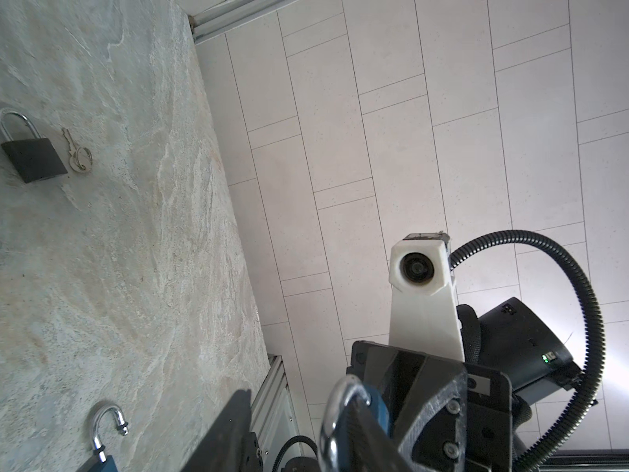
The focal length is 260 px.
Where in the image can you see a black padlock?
[34,157]

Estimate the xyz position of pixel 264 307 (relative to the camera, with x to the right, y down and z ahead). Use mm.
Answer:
(-129, 172, 652)

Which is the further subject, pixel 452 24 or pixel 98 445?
pixel 452 24

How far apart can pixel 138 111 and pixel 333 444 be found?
41.1 centimetres

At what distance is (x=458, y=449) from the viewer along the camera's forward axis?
0.479 feet

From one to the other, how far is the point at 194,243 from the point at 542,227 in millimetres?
660

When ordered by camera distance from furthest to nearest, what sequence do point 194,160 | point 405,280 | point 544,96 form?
point 544,96, point 194,160, point 405,280

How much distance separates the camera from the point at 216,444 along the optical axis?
0.06m

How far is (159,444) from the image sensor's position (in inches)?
10.30

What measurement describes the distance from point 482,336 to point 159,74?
0.52 m

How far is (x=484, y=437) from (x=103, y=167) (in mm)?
388

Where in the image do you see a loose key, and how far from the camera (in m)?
(76, 155), 0.238 m

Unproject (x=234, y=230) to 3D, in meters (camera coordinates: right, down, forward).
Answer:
(-0.169, -0.009, 0.542)

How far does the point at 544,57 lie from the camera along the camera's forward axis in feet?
1.74

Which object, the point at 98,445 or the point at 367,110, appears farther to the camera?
the point at 367,110

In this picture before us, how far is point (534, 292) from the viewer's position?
572mm

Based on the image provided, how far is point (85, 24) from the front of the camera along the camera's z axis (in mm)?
288

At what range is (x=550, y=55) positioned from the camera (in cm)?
52.8

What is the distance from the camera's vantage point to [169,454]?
27.0 centimetres
